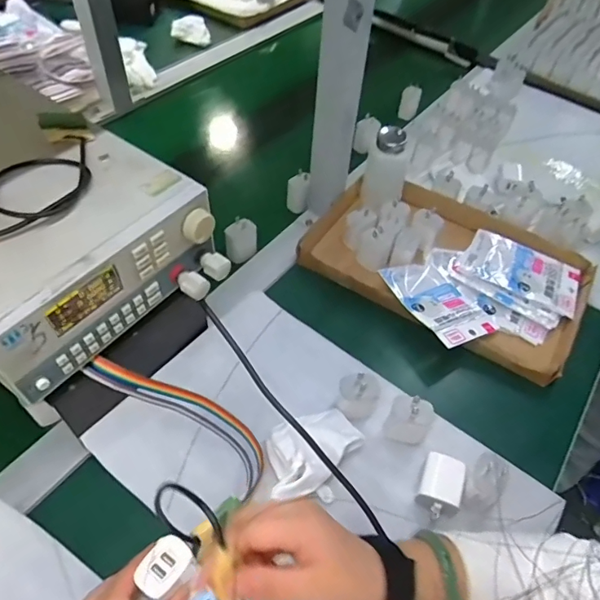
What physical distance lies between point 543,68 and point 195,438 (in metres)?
1.000

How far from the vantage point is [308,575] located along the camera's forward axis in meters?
0.304

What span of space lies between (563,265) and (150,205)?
1.784 feet

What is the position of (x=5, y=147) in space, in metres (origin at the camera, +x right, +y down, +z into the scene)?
(-0.255, -0.131, 0.432)

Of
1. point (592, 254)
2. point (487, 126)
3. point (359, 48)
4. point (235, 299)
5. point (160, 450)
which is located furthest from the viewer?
point (487, 126)

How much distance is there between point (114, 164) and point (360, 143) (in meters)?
0.496

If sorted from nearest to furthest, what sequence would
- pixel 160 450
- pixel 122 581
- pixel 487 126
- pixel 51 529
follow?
pixel 122 581 → pixel 51 529 → pixel 160 450 → pixel 487 126

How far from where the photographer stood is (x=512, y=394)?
0.574m

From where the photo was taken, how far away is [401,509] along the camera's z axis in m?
0.456

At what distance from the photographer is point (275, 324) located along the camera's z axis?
1.911ft

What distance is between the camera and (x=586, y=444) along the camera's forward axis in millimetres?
984

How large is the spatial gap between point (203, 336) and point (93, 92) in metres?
0.552

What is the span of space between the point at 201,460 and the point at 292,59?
1088 millimetres

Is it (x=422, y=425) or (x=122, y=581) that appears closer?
(x=122, y=581)

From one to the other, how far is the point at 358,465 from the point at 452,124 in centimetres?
61.3

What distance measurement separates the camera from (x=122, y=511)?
1.456ft

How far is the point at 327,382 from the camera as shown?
55.4 centimetres

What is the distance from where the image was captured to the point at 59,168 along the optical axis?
1.388ft

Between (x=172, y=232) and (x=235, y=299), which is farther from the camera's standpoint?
(x=235, y=299)

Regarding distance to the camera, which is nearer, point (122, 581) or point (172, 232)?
point (122, 581)

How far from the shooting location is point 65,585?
403 mm

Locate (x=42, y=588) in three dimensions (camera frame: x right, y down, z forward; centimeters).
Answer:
(-21.4, 24.1, 40.1)

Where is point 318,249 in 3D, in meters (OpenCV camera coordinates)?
(0.028, -0.074, 0.716)
